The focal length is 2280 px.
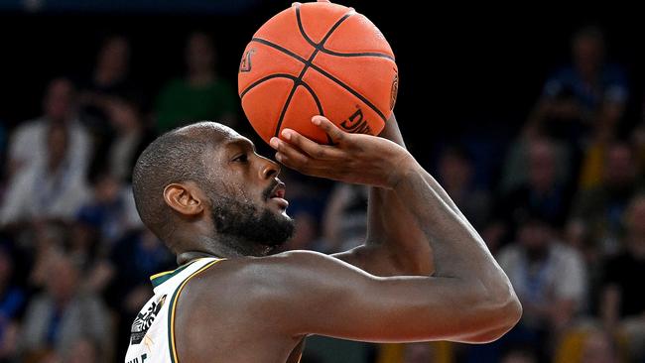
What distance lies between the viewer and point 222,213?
8086mm

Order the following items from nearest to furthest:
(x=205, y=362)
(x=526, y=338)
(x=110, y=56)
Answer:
(x=205, y=362)
(x=526, y=338)
(x=110, y=56)

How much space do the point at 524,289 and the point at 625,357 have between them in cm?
146

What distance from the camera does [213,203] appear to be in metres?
8.10

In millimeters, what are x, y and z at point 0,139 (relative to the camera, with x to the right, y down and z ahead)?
(-3271, -428, 23172)

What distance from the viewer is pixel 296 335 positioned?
745cm

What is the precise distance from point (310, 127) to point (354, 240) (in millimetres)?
10451

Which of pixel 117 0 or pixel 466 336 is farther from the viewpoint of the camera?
pixel 117 0

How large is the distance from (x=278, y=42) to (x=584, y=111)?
452 inches

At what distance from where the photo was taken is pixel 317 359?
17.6 metres

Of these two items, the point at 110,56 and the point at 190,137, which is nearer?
the point at 190,137

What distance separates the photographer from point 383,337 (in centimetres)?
737

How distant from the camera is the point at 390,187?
785 centimetres

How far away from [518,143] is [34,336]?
4467mm

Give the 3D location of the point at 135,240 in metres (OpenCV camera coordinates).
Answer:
(-1.59, 0.50, 19.39)

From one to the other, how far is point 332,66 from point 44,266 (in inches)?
493

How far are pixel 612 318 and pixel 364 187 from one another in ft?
9.93

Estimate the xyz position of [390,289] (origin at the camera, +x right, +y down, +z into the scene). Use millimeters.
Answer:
(218, 346, 7320)

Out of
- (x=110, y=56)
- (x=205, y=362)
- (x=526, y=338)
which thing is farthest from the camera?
(x=110, y=56)

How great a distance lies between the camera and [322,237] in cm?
1905

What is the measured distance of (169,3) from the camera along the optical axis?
23.0m

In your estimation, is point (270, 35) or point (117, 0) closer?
point (270, 35)

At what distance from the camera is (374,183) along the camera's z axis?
782 cm
